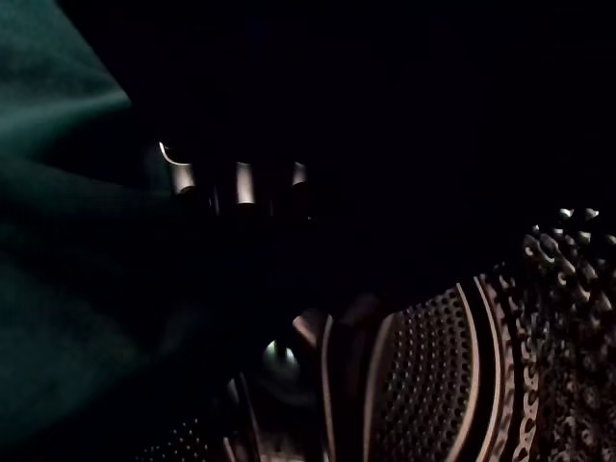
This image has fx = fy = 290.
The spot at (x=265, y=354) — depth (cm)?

Around 11.1 cm.

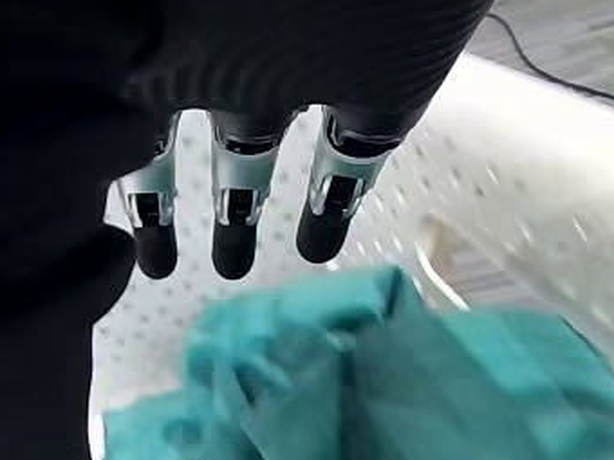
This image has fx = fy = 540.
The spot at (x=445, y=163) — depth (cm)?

Around 18.5 cm.

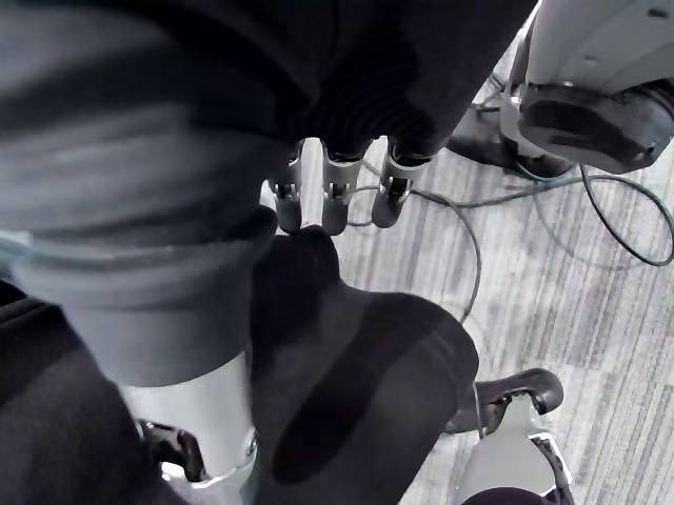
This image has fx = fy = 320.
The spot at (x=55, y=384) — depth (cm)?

Around 10.3 cm.

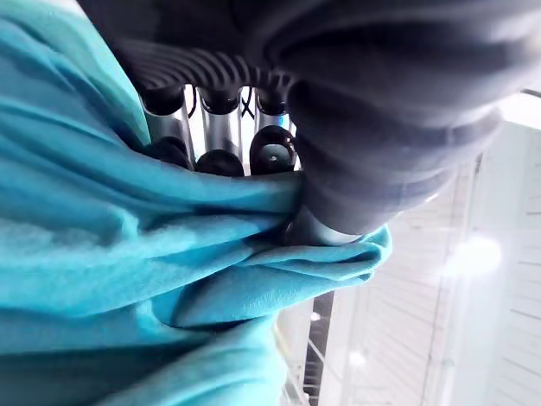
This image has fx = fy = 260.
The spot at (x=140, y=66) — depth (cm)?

Around 7.4 cm.

